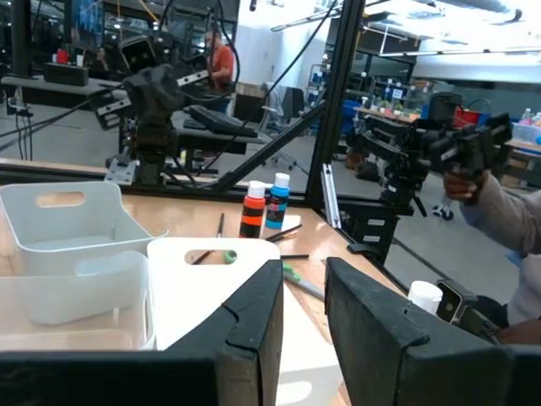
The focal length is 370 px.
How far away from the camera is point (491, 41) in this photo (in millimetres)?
4291

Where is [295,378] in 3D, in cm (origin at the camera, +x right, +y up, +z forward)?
(1.7, -11.9, 24.5)

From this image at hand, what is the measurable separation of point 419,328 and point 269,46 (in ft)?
14.85

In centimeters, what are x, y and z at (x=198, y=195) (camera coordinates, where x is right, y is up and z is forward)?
(-14.9, 1.5, 76.0)

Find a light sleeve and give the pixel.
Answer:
(537, 220)

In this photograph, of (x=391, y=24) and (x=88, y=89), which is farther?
(x=391, y=24)

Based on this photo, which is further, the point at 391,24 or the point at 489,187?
the point at 391,24

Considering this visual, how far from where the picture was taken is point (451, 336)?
0.06m

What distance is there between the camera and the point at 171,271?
380mm

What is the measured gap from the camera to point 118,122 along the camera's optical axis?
1.803ft

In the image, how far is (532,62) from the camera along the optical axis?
13.739ft

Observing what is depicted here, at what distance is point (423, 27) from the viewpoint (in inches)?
175.47

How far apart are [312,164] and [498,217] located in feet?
1.21

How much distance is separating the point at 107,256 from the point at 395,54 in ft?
16.01

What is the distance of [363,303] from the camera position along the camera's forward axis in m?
0.07

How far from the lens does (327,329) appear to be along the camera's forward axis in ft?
1.34

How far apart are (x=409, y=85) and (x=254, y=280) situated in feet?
16.93

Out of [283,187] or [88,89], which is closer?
[283,187]
